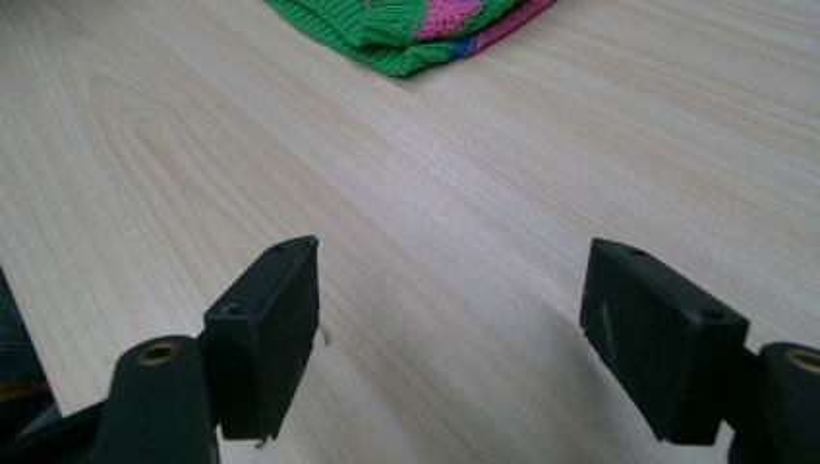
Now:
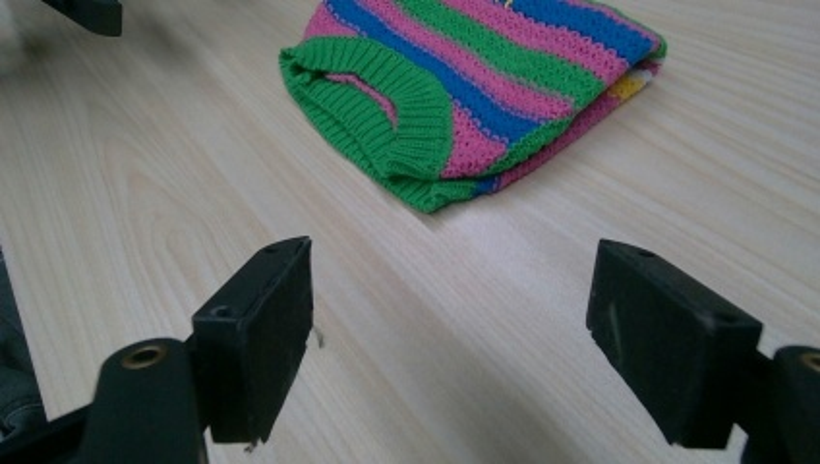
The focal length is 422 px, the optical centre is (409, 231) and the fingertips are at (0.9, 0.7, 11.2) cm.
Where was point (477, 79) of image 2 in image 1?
out of view
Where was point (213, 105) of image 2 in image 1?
[175, 8]
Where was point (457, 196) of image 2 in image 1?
[433, 56]
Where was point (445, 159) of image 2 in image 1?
[420, 19]
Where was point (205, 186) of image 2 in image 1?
[175, 80]
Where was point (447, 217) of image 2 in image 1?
[424, 81]
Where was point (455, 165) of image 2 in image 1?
[430, 23]
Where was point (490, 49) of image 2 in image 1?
out of view
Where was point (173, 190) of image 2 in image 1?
[140, 86]
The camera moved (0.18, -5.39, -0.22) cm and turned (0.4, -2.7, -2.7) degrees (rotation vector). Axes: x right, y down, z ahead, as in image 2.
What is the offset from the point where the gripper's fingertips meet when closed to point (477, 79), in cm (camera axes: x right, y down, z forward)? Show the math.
Match in image 1: out of view, so can't triangulate
Depth: about 18.9 cm
Right of the camera = (x - centre x) * depth / focal length = (477 - 409) * 18.9 / 422 = 3.0 cm
Down from the camera = (y - centre y) * depth / focal length = (79 - 231) * 18.9 / 422 = -6.8 cm
Offset = (right, down, depth) - fingertips = (3.0, -6.8, 18.9) - (0.9, 0.7, 11.2) = (2.1, -7.5, 7.7) cm
If I closed now, would that point be between the fingertips? no
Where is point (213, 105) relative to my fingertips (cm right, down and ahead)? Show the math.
Match in image 1: (175, 8)
Lens distortion: small
Corrected for the turn = (175, 8) rotated by (-0.4, 2.7, 2.7) degrees = (211, 7)
Disparity in y = 7 - 105 = -98 px
Pixels from centre = 7 - 231 = -224 px
Depth = (focal length * move down - pixels from centre * move ahead) / disparity = (422 * (-5.39) - (-224) * (-0.22)) / (-98) = (-2274.58 - 49.28) / (-98) = -2323.86 / (-98) = 23.7 cm
Right of the camera: about -11.1 cm
Down from the camera: about -7.2 cm
Offset = (right, down, depth) - fingertips = (-11.1, -7.2, 23.7) - (0.9, 0.7, 11.2) = (-12.0, -7.9, 12.5) cm
If I closed now, would that point be between the fingertips? no
